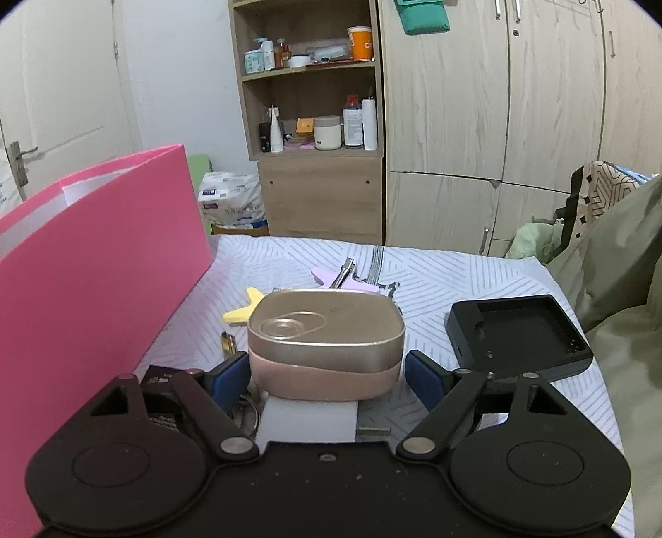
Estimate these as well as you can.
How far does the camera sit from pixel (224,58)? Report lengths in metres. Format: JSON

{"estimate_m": 1.055}

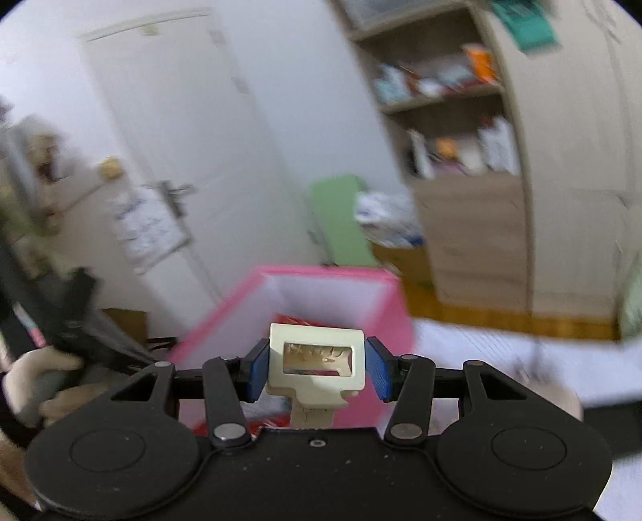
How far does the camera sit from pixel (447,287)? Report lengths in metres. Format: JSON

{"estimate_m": 1.271}

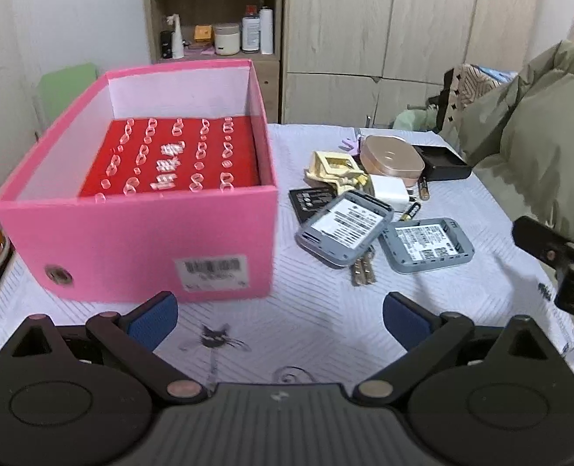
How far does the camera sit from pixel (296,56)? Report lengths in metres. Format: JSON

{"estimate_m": 1.053}

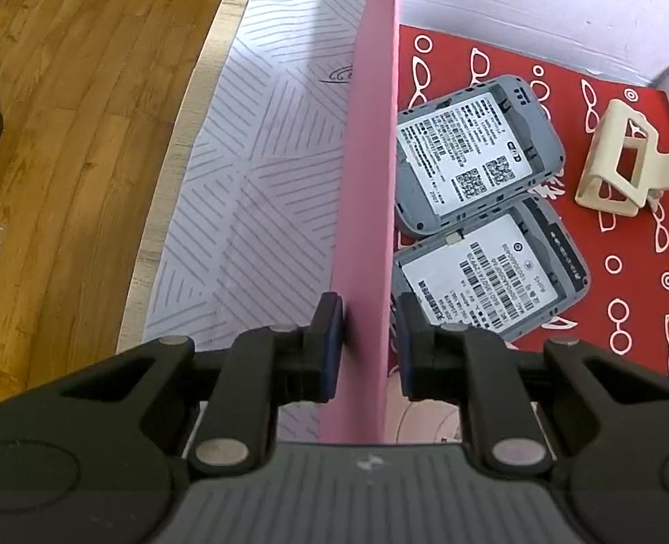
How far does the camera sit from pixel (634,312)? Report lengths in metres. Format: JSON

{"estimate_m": 0.205}

